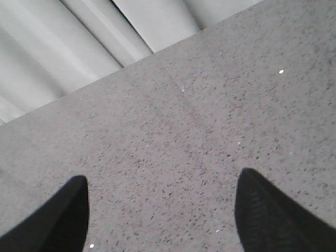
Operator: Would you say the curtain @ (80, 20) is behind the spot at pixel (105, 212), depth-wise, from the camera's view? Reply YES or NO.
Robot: YES
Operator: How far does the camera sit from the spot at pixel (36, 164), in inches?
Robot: 22.2 in
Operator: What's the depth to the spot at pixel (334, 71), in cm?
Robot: 32.7 cm
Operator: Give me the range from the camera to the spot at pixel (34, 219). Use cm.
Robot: 8.5 cm
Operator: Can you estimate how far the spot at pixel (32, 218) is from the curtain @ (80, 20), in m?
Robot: 0.550 m
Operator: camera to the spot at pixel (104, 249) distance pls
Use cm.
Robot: 34.8 cm
